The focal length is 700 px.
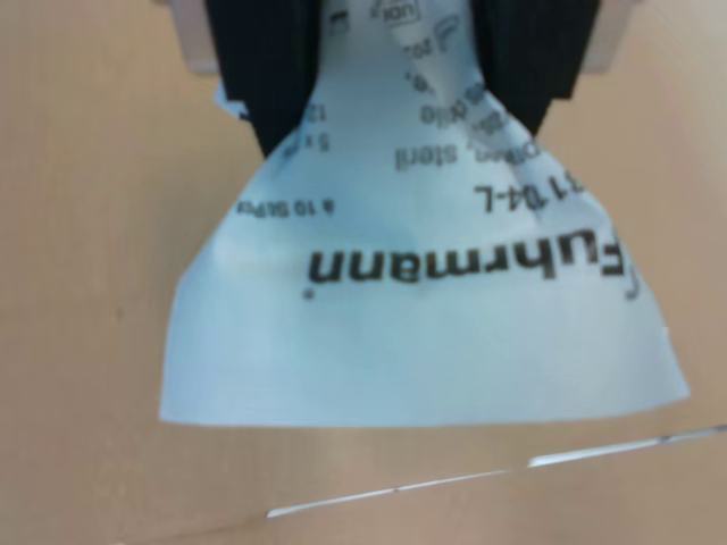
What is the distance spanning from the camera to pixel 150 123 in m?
0.256

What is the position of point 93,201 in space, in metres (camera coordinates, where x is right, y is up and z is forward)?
(-0.093, 0.024, 0.241)

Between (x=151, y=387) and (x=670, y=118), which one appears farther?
(x=670, y=118)

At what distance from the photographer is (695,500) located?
0.708ft

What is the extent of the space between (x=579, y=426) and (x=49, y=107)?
0.214 metres

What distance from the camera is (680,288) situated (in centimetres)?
24.7

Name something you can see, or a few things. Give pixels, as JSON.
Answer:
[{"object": "white sachet", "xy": [420, 308]}]

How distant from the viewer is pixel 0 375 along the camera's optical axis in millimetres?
214

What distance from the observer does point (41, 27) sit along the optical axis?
27.0cm

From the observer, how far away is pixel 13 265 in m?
0.229

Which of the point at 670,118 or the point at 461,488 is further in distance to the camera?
the point at 670,118

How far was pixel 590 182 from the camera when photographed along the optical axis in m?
0.263

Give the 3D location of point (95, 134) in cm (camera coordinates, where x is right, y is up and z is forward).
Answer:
(-9.7, 4.9, 25.2)

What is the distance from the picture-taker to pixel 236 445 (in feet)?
0.692

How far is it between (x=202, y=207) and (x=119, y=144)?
0.129 feet

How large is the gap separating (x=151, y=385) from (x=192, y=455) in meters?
0.026

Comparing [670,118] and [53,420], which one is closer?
[53,420]

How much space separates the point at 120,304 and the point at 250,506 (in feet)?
0.251
